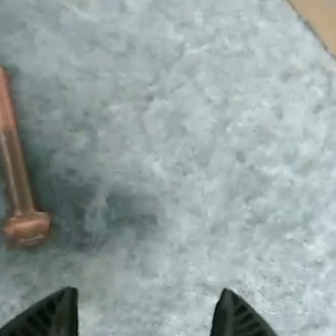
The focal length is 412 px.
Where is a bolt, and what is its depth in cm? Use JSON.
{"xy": [12, 155], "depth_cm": 15.5}
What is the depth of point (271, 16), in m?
0.18
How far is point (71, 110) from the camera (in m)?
0.16
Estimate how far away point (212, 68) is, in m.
0.17
